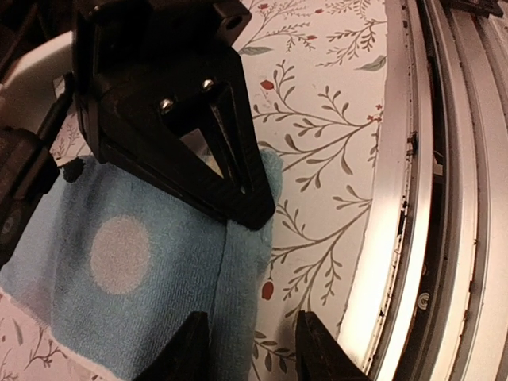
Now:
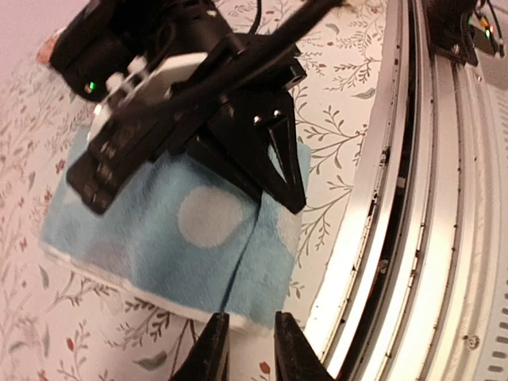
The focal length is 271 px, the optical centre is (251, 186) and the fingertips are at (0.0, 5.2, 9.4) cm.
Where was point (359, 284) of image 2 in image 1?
[391, 334]
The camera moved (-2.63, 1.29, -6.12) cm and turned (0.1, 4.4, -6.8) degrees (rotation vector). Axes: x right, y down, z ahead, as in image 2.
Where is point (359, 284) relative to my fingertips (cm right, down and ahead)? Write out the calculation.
Match in image 1: (391, 334)
Lens distortion: too large to triangulate
Estimated depth ≈ 16.5 cm
Right of the camera ≈ 7.3 cm
Down from the camera ≈ 6.6 cm
From the fingertips = (right, down, depth) - fingertips = (7.3, 6.6, 16.5) - (0.0, 5.2, 9.4) = (7.3, 1.4, 7.1) cm
Between the fingers? no
